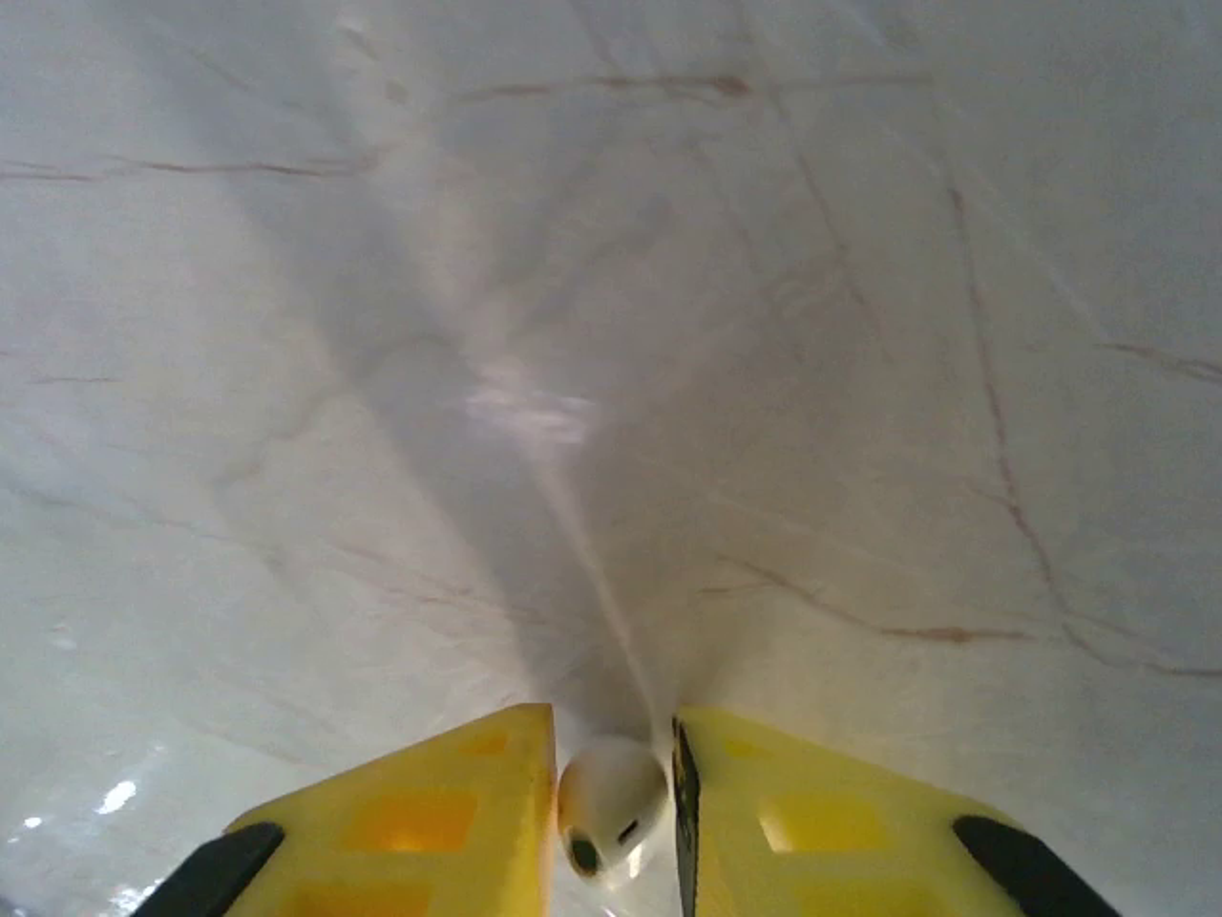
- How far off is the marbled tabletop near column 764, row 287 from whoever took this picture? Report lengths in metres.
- 0.064 metres
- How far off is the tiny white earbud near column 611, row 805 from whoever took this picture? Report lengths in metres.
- 0.086 metres
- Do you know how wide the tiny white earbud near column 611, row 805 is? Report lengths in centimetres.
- 1.5 centimetres
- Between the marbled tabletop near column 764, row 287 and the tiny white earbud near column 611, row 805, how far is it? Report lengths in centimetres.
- 6.0 centimetres
